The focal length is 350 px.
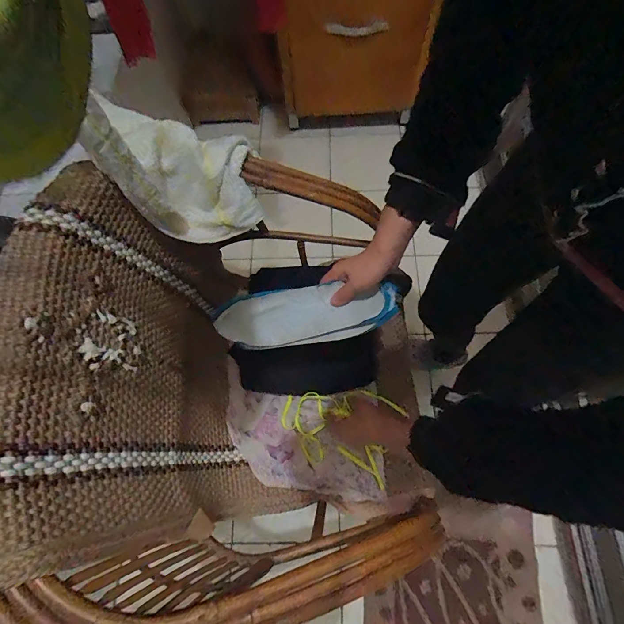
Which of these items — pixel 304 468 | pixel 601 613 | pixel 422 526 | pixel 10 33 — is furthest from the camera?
pixel 601 613

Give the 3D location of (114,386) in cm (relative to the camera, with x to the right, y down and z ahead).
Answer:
(-25.7, 9.6, 45.9)

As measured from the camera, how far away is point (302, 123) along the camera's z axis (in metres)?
1.664

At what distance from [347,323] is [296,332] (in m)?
0.079

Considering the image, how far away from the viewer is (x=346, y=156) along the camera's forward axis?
1623 mm

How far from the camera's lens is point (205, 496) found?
0.592 metres

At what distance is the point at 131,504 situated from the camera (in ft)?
1.416

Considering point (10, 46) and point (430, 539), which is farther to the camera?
point (430, 539)

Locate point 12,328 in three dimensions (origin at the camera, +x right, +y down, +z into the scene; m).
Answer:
(-0.315, 0.017, 0.371)

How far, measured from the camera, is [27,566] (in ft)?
1.003

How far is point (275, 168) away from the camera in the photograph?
0.562 m

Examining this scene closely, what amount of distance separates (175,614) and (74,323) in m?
0.326

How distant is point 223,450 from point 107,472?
272 millimetres

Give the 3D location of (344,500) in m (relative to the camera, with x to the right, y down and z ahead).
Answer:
(0.056, 0.331, 0.622)

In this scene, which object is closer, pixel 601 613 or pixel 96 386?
pixel 96 386

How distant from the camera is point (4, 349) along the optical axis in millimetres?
362

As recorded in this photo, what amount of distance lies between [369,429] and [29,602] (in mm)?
513

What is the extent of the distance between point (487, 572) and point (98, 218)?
119.9 centimetres

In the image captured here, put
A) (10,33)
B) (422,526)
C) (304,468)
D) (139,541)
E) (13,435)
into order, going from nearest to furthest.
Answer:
(10,33), (13,435), (139,541), (422,526), (304,468)

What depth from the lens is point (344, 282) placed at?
0.501m

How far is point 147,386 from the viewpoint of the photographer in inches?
20.38

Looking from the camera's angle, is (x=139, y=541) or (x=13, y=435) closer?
(x=13, y=435)

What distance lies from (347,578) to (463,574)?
775 mm
